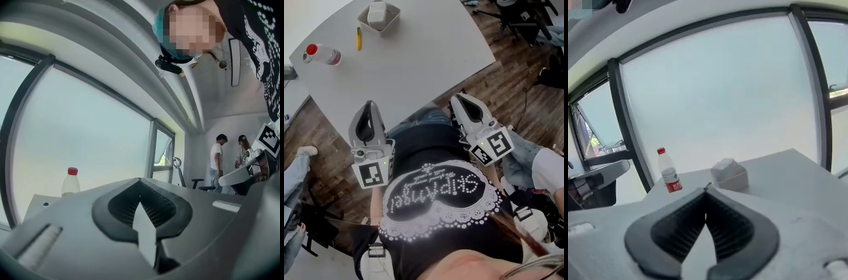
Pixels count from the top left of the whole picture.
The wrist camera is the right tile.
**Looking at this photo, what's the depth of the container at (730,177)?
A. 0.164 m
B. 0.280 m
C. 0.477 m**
C.

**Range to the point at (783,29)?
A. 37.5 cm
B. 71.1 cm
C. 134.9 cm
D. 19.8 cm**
B.

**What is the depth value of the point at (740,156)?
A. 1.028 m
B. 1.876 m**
A.

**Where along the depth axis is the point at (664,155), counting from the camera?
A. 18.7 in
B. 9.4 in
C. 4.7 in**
A.

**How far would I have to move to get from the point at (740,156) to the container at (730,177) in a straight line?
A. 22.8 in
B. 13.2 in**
A.

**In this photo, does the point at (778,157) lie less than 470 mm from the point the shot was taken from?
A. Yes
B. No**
B.

